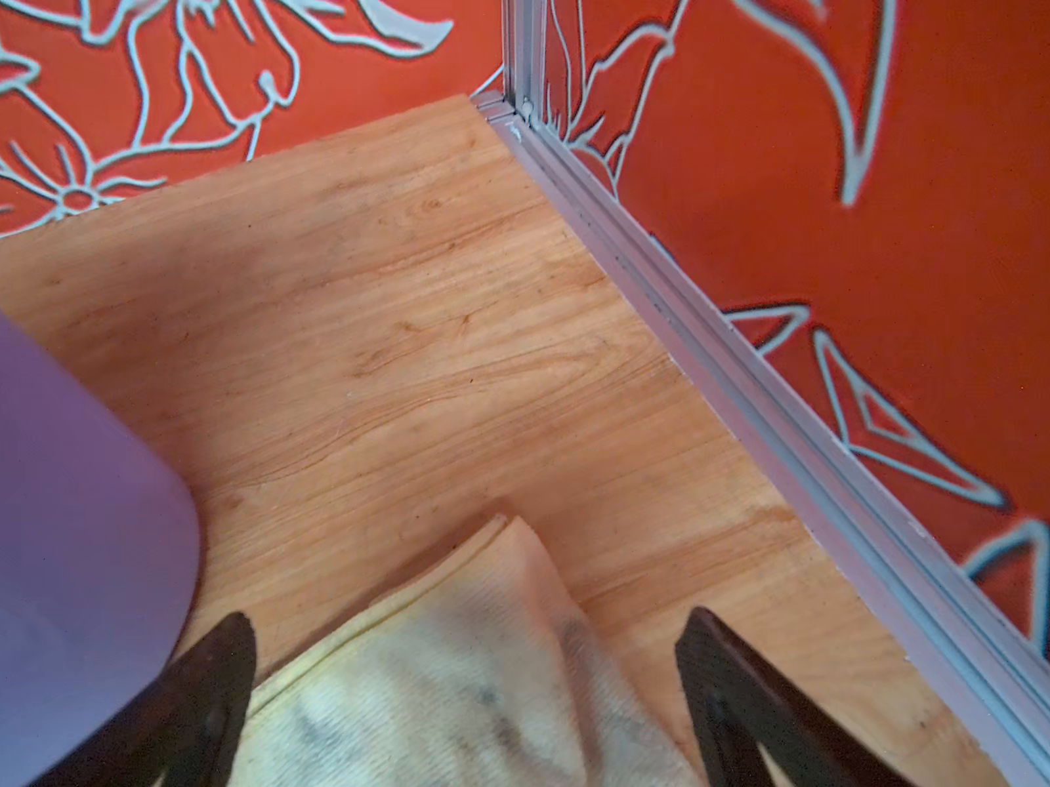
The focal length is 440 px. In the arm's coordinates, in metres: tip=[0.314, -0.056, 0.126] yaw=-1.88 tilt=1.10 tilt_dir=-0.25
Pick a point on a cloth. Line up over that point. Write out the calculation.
Cloth: pixel (467, 684)
Where the gripper would land: (500, 683)
Gap right in the picture ~ -0.014 m
Gap up in the picture ~ 0.000 m
Picture right, in the arm's axes = (cos(yaw), sin(yaw)) = (cos(-1.88), sin(-1.88)) = (-0.304, -0.953)
Picture up, in the arm's axes = (-sin(yaw), cos(yaw)) = (0.953, -0.304)
Move = gap right * picture right + gap up * picture up = -0.014 * (-0.304, -0.953) + 0.000 * (0.953, -0.304) = (0.004, 0.013) m
Goal = tip + move = (0.314, -0.056) + (0.004, 0.013) = (0.318, -0.043) m
Distance to move = sqrt(0.004**2 + 0.013**2) = 0.014 m
Lined up before moving (within 0.02 m)? 0.014 < 0.02, so yes
